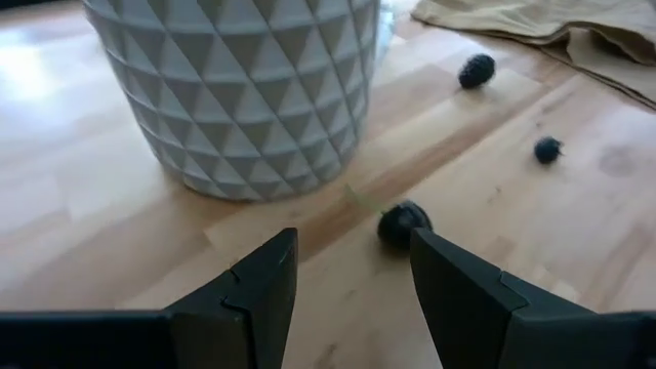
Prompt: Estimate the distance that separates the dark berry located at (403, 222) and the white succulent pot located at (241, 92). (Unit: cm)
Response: The actual distance between the dark berry located at (403, 222) and the white succulent pot located at (241, 92) is close to 8.5 cm.

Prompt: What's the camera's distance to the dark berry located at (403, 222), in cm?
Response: The distance between the lens and the dark berry located at (403, 222) is 14.6 cm.

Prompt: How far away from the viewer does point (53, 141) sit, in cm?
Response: The estimated depth of point (53, 141) from the camera is 19.8 cm.

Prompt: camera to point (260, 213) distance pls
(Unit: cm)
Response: From where the picture was taken, point (260, 213) is about 16.9 cm away.

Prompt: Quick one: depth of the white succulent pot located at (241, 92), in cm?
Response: From the lens, the white succulent pot located at (241, 92) is about 12.3 cm away.

